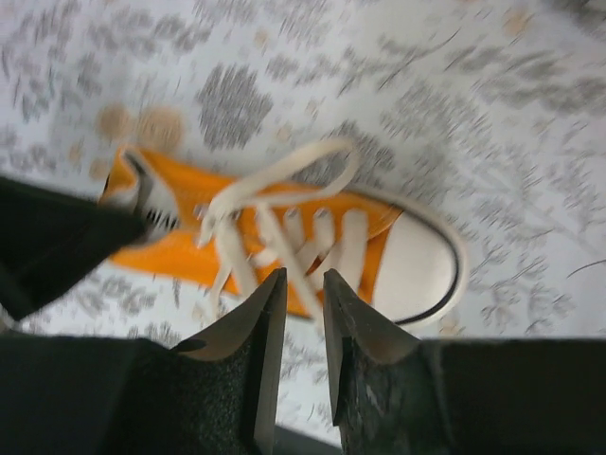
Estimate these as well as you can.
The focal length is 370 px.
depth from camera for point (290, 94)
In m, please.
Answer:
about 0.260 metres
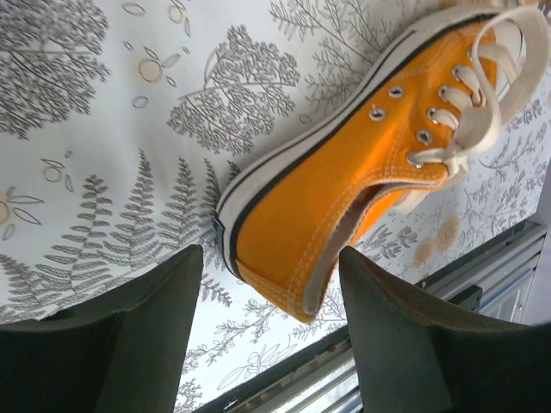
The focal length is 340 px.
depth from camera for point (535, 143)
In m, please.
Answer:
about 0.397 metres
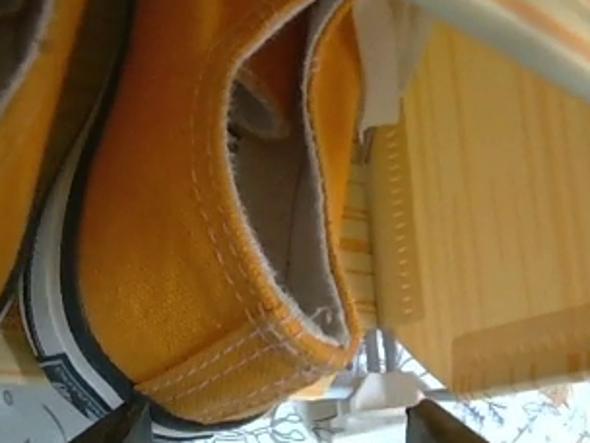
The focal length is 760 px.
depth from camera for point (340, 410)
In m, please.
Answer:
about 0.223 metres
